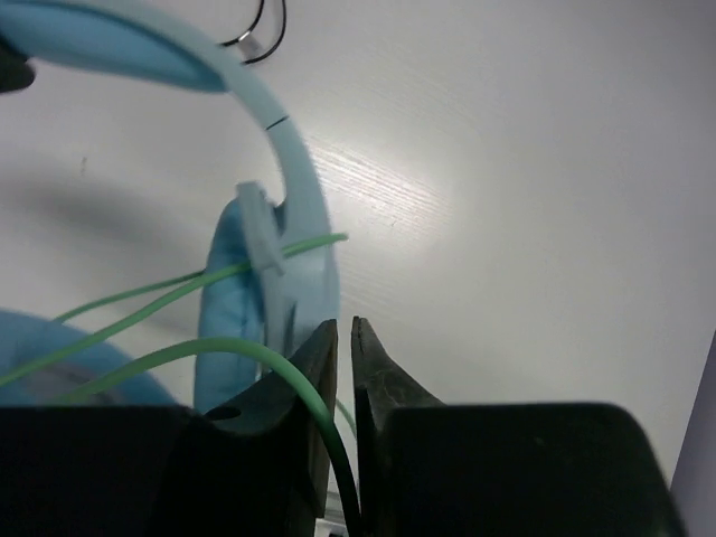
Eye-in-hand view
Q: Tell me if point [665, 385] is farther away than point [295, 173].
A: Yes
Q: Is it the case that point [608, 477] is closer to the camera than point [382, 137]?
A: Yes
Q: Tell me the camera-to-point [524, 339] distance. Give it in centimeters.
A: Approximately 44.0 centimeters
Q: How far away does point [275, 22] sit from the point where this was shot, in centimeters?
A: Approximately 36.5 centimeters
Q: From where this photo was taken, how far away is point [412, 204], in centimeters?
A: Approximately 40.3 centimeters
